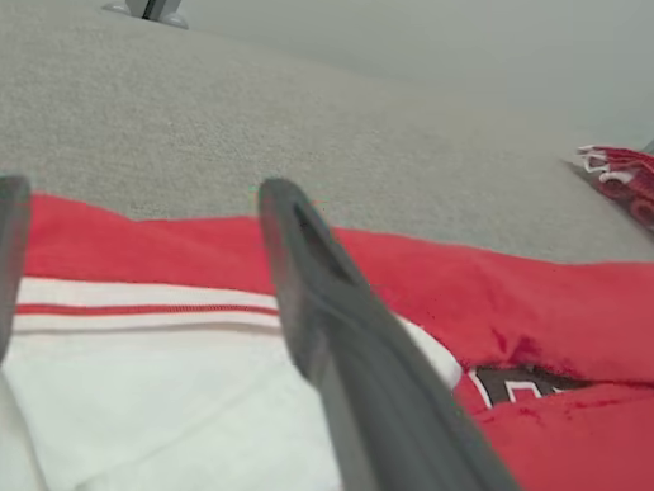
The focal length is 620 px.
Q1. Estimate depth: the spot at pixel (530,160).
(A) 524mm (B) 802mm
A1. A

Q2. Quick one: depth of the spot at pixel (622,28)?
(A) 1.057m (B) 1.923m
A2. A

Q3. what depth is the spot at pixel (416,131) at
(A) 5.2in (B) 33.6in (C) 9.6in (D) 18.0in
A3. D

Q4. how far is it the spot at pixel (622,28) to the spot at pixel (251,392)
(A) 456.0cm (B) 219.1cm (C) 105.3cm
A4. C

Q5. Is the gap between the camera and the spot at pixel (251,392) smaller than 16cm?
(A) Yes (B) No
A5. B

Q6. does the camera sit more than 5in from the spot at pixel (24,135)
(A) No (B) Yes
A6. B

